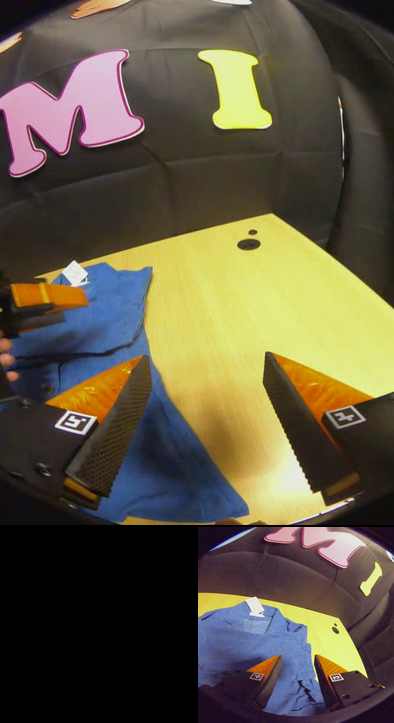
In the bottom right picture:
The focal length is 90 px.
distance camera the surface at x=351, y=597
about 417 mm
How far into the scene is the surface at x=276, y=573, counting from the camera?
about 305 mm
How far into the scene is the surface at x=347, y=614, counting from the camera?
about 533 mm
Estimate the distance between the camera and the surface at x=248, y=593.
about 367 mm
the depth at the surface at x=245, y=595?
about 374 mm
